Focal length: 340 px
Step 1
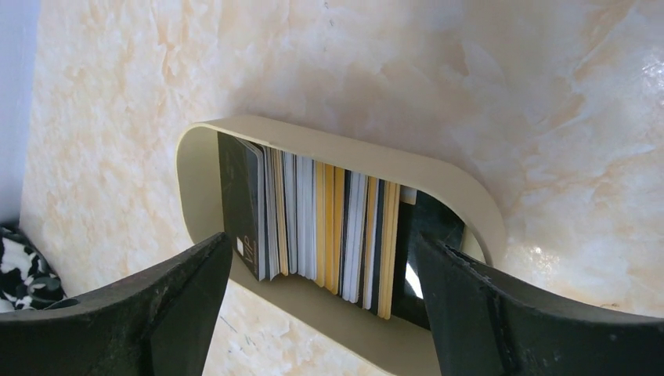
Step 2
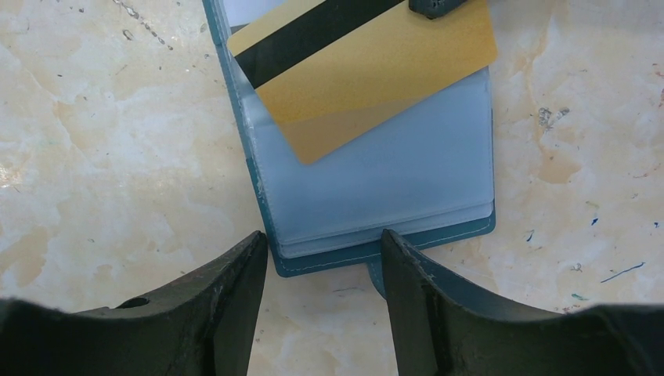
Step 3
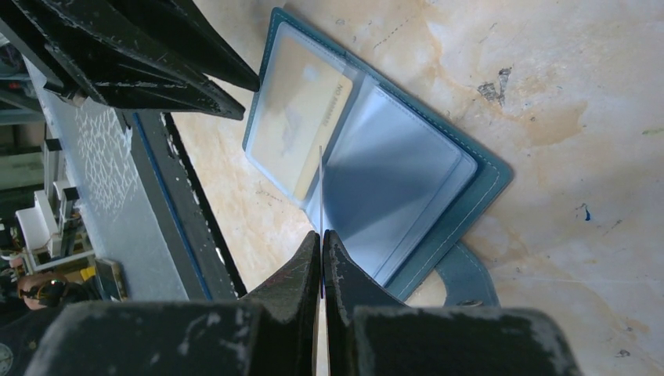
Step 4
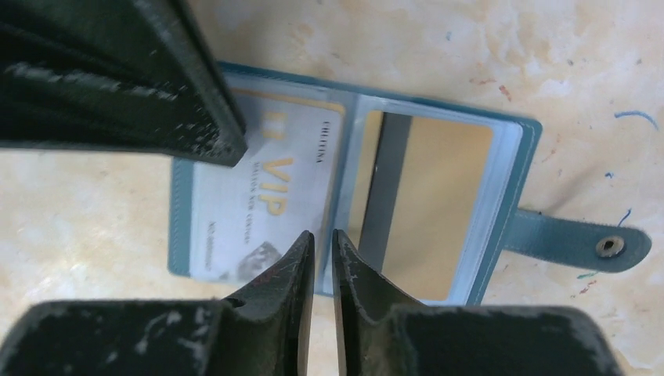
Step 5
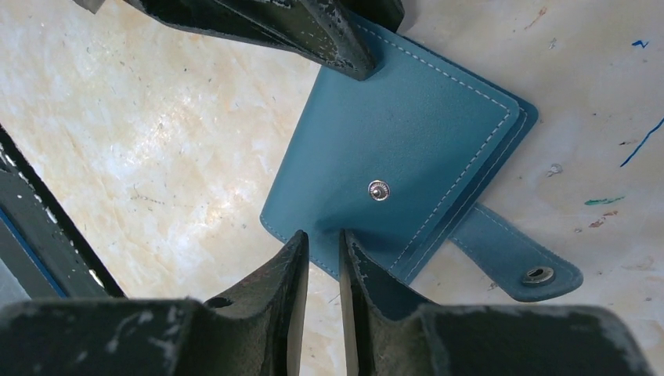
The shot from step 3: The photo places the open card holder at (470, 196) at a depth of 14.4 cm.
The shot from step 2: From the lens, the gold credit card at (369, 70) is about 12.1 cm away.
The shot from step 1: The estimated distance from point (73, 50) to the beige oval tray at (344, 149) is 33.1 cm.
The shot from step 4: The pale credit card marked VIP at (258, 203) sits 15.2 cm from the camera.
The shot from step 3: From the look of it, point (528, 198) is 13.4 cm from the camera.
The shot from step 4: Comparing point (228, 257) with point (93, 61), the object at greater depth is point (228, 257).
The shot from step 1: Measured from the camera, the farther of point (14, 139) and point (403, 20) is point (14, 139).
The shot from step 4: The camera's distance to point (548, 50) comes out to 14.2 cm.
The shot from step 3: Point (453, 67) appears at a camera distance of 14.3 cm.
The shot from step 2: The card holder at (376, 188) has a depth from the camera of 13.9 cm.
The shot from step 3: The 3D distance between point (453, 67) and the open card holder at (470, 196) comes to 5.5 cm.
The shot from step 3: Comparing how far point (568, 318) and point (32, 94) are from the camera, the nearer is point (568, 318).
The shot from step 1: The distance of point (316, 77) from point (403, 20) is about 5.5 cm.
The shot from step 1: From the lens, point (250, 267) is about 21.3 cm away.
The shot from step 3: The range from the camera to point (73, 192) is 72.2 cm.
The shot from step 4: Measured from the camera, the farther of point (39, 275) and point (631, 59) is point (39, 275).
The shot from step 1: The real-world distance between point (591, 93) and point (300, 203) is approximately 13.5 cm.
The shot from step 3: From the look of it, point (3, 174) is 473.1 cm from the camera.
